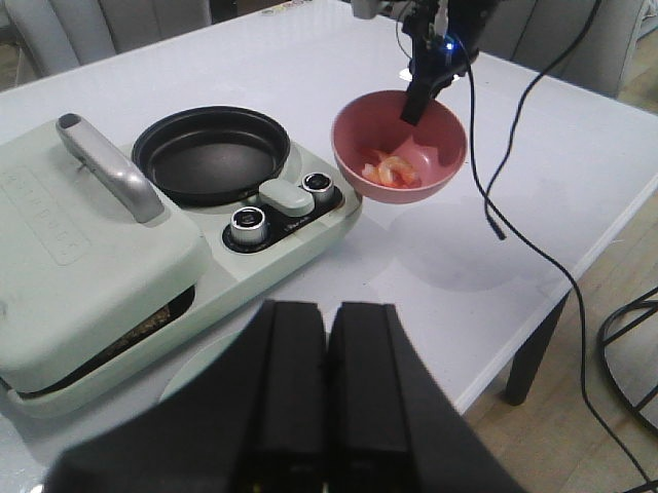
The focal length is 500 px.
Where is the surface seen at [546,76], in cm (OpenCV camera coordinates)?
(36.5, -24.8, 85.8)

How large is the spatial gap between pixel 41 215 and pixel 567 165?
604 millimetres

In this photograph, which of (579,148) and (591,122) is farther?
(591,122)

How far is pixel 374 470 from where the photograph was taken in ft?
0.229

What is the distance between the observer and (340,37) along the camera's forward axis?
97.2 cm

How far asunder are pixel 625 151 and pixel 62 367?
2.319 ft

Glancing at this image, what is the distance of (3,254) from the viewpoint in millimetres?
384

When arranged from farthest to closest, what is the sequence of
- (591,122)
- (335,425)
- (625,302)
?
(625,302) > (591,122) > (335,425)

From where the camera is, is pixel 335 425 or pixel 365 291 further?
pixel 365 291

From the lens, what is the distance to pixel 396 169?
530 mm

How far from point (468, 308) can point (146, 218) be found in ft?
0.999

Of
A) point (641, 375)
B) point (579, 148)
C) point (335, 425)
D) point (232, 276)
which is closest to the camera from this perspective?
point (335, 425)

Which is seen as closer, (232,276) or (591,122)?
(232,276)

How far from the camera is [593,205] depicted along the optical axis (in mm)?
606

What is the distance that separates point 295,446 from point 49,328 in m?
0.327

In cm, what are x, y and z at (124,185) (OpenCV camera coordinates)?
(-15.4, -2.9, 37.9)

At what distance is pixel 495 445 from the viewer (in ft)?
3.935

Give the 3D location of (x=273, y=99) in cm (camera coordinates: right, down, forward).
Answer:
(-8.8, -19.5, 78.8)

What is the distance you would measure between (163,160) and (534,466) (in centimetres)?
108.3

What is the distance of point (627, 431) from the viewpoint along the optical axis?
1222 millimetres

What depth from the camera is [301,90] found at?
80.9 centimetres

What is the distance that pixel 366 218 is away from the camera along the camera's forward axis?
1.912ft

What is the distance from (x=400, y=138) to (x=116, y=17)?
1085 millimetres
